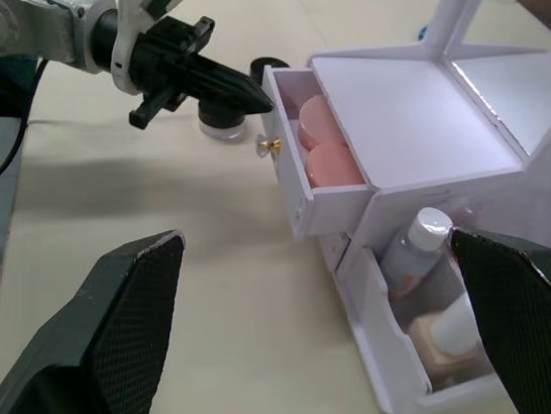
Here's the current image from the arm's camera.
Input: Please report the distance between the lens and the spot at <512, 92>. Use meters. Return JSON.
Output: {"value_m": 0.315}
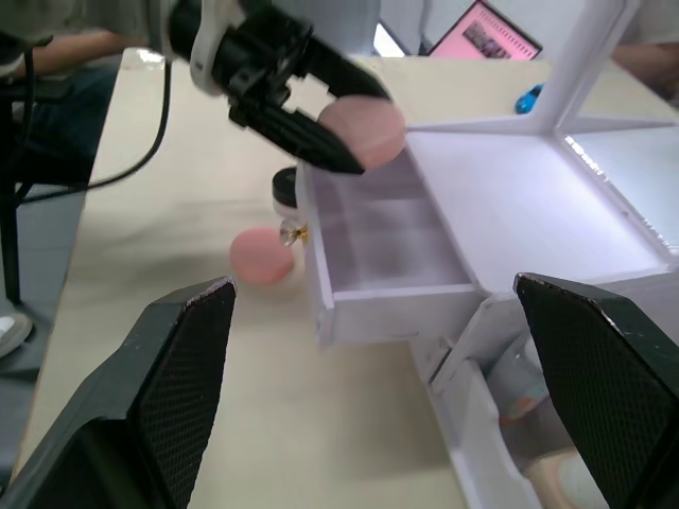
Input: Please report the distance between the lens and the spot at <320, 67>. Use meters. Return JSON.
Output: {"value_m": 0.275}
